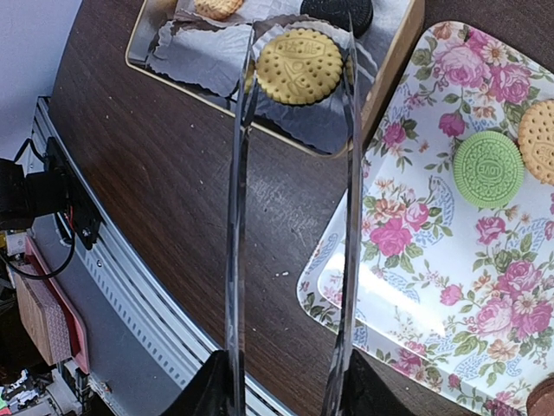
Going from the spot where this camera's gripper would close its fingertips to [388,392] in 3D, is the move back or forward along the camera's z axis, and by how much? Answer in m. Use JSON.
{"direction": "back", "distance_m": 0.030}

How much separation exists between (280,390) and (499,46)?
1.065 ft

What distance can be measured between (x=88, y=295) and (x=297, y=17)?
48.1cm

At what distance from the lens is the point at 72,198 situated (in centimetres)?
34.3

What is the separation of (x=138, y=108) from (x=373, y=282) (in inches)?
10.53

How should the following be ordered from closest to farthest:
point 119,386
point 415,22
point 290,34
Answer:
1. point 415,22
2. point 290,34
3. point 119,386

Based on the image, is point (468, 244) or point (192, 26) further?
point (192, 26)

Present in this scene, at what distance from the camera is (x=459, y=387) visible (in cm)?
16.4

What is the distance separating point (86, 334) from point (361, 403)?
23.09 inches

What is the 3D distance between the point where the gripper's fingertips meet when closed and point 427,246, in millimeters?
120

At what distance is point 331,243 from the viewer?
188 mm

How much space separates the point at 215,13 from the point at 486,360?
32.8 cm

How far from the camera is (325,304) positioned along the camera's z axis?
203 mm

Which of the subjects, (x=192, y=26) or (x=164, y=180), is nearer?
(x=192, y=26)

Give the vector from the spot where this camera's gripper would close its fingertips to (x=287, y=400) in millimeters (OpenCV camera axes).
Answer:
(5, 140, 158)

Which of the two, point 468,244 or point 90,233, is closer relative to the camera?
point 468,244

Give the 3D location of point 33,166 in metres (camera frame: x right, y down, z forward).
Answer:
(-0.491, -0.077, 0.433)

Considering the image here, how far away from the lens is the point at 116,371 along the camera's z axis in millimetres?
418

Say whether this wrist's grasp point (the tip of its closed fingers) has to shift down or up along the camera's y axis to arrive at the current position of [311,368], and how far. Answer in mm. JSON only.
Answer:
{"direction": "down", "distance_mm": 87}

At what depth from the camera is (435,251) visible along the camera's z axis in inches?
6.48

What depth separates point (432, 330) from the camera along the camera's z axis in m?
0.173

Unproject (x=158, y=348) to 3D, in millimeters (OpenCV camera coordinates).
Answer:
(-158, 183, 325)

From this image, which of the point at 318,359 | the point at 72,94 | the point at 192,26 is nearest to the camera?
the point at 192,26

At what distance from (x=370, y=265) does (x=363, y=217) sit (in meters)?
0.033

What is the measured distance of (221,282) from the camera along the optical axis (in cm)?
25.3

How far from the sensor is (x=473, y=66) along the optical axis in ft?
0.439

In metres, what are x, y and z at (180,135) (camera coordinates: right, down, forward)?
(-0.089, -0.062, 0.243)
